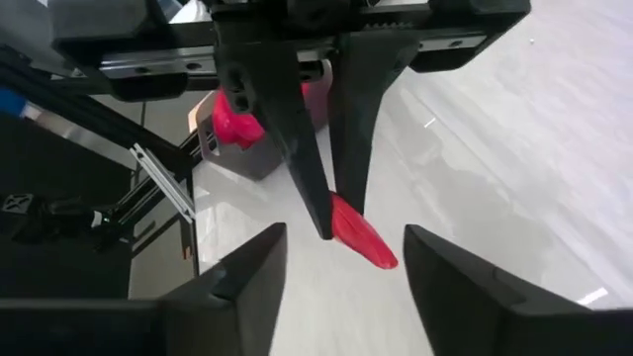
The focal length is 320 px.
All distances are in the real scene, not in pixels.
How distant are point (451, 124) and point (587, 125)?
10.5 centimetres

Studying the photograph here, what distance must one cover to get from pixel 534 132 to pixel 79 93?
21.47 inches

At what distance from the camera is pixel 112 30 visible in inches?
4.15

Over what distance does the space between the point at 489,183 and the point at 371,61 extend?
7.83 inches

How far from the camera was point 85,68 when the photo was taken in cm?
11.9

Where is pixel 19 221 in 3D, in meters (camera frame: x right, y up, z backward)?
(-0.500, -0.068, -0.530)

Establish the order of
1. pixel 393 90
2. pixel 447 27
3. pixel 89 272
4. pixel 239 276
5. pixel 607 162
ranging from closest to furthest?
pixel 239 276
pixel 447 27
pixel 607 162
pixel 393 90
pixel 89 272

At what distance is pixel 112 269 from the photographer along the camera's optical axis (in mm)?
2143

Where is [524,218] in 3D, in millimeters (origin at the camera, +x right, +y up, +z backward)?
(159, -29, -246)

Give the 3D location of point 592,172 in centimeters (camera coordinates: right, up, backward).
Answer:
(20.1, 0.6, -23.3)

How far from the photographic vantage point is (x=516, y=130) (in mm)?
279

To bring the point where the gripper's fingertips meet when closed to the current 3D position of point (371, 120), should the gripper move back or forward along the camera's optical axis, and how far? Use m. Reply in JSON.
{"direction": "forward", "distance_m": 0.023}

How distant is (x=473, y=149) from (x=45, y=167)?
2907 millimetres

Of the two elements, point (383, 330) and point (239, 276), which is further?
point (383, 330)

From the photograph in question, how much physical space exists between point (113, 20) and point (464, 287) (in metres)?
0.131

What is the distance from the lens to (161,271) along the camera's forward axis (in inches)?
79.89

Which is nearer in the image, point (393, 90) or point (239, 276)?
point (239, 276)

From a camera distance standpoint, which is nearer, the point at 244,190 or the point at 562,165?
the point at 562,165

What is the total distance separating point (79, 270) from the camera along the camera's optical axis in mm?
1973

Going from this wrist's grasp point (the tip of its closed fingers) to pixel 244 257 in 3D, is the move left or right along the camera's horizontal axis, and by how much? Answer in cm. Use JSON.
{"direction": "left", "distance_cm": 2.8}

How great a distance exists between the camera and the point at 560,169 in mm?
246

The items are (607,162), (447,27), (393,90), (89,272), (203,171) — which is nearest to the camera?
(447,27)

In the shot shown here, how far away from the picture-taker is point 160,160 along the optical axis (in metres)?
0.547

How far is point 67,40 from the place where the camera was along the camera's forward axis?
4.04 inches

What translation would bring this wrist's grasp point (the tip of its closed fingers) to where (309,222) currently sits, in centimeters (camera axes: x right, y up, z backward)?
(-2.2, -2.9, -26.0)

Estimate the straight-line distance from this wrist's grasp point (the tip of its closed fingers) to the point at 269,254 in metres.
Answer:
0.038

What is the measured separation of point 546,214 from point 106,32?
11.26 inches
